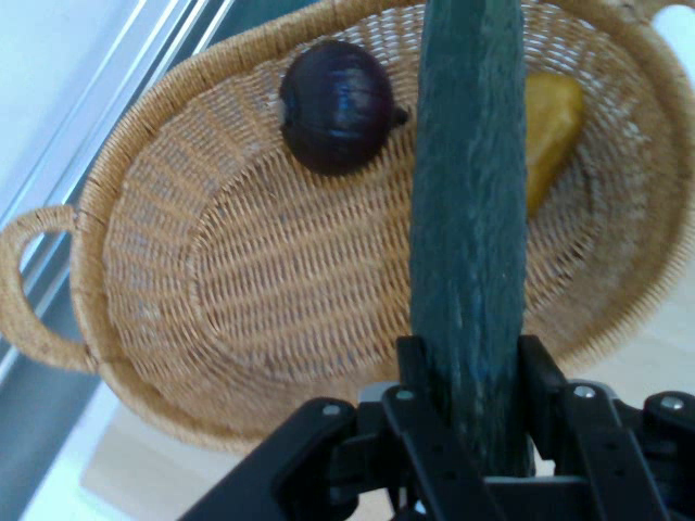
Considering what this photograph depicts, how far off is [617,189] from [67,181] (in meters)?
0.413

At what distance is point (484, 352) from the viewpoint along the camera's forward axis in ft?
0.533

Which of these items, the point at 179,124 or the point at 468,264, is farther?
the point at 179,124

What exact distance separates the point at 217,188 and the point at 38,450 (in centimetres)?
22.4

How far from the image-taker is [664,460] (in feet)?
0.452

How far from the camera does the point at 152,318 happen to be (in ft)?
1.428

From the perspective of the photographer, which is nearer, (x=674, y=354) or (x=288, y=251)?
(x=674, y=354)

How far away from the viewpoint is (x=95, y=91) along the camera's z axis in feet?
1.828

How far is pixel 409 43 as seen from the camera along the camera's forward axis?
43.8cm

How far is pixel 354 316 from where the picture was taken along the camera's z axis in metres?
0.419

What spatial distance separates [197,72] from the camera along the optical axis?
424mm

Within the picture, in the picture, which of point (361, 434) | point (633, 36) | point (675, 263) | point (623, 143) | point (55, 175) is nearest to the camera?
point (361, 434)

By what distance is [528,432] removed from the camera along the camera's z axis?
0.531ft

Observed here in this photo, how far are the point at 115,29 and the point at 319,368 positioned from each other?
351 mm

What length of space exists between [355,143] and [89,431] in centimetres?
27.2

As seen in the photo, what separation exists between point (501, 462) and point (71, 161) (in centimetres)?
48.3

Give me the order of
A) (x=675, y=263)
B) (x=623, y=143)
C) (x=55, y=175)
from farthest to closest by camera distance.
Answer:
(x=55, y=175)
(x=623, y=143)
(x=675, y=263)

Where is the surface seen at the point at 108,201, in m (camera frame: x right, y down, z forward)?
(-0.153, -0.037, 0.421)

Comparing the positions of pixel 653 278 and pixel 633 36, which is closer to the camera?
pixel 653 278

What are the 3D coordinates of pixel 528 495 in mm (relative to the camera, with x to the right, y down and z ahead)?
(29, 39, 108)

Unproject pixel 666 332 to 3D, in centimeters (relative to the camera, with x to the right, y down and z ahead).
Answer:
(18.3, 4.2, 38.2)

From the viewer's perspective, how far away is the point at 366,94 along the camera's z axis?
0.393 meters

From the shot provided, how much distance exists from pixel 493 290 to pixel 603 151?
0.270 m
